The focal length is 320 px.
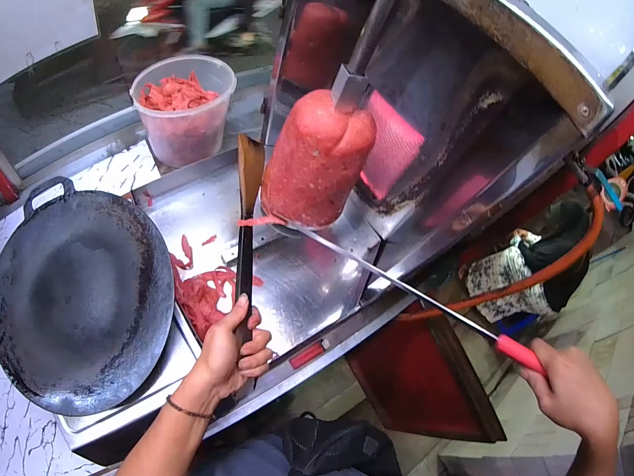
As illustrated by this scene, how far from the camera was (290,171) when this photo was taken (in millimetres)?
387

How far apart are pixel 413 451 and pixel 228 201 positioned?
164.4 centimetres

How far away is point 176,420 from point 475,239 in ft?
1.981

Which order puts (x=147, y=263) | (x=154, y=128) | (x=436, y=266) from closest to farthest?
(x=147, y=263) < (x=154, y=128) < (x=436, y=266)

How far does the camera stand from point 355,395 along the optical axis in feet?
4.640

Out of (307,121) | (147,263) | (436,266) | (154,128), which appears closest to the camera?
(307,121)

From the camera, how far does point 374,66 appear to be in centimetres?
42.2

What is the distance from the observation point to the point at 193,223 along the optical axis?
1.864 ft

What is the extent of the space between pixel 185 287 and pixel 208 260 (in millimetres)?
64

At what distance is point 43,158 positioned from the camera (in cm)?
56.7

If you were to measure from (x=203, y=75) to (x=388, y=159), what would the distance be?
1.508 feet

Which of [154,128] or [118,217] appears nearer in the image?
[118,217]

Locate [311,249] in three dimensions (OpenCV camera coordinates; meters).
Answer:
(-0.010, 0.021, 0.602)

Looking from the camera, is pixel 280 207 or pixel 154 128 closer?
pixel 280 207

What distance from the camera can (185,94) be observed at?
556mm

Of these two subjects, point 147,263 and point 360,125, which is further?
point 147,263

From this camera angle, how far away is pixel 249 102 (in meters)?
0.776

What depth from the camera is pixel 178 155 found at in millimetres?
621

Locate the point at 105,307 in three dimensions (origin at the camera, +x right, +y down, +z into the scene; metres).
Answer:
(-0.295, 0.094, 0.362)

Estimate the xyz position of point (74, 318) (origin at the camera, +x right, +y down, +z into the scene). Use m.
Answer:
(-0.345, 0.111, 0.343)

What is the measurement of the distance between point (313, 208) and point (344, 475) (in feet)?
1.187

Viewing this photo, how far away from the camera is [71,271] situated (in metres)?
0.367

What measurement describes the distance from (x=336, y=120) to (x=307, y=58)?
307 millimetres
